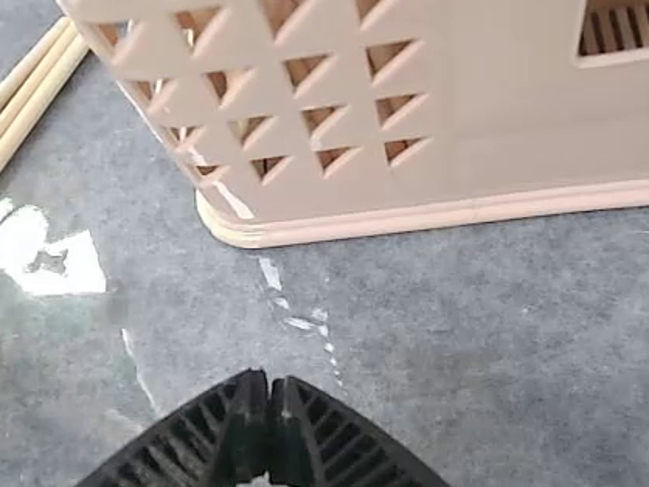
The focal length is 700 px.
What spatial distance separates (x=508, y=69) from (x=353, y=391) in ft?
0.278

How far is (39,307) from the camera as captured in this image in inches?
7.99

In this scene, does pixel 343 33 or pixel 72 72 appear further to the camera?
pixel 72 72

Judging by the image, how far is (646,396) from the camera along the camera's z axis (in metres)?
0.160

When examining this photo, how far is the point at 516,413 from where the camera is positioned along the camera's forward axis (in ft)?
0.539

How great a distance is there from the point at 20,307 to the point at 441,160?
12.8cm

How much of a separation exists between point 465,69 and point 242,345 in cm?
9.2

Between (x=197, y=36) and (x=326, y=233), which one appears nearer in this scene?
(x=197, y=36)

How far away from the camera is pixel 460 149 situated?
0.526ft

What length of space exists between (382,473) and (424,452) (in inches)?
2.71

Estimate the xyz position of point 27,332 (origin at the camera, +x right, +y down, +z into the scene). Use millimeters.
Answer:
(-85, 26, 200)

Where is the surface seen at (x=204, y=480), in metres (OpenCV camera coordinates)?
(-0.017, 0.033, 0.097)

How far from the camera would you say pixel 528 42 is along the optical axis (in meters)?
0.130

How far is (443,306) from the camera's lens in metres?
0.180

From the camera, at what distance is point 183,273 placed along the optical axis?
0.654 ft

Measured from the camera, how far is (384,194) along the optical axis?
17.8 cm

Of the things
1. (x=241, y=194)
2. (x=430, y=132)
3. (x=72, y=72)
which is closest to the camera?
(x=430, y=132)

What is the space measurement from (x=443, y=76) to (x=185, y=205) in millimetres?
99

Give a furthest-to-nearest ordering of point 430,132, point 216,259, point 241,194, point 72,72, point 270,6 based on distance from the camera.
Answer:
point 72,72, point 216,259, point 241,194, point 430,132, point 270,6

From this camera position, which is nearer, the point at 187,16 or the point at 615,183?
the point at 187,16

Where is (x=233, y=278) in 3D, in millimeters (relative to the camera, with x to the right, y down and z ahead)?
(-25, 10, 195)

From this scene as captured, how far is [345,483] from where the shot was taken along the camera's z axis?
0.322 feet

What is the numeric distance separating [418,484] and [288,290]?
0.099 m
